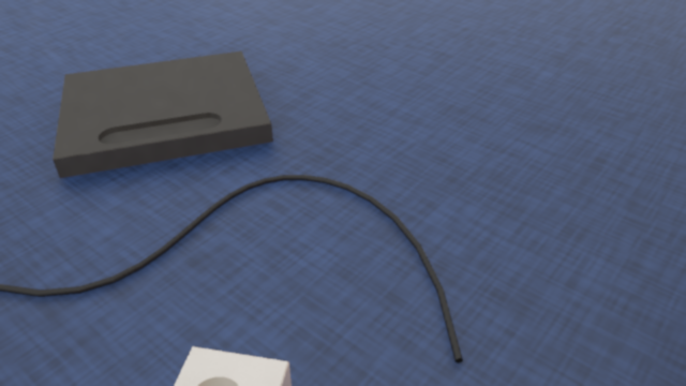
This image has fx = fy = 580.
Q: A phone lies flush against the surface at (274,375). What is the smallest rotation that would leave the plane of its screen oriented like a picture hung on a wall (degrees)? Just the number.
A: 90
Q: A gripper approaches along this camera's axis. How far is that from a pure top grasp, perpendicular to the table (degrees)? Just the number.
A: 52
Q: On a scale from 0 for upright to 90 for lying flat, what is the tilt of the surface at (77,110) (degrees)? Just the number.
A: 90
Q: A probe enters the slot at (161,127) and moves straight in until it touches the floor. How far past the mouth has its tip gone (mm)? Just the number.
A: 4
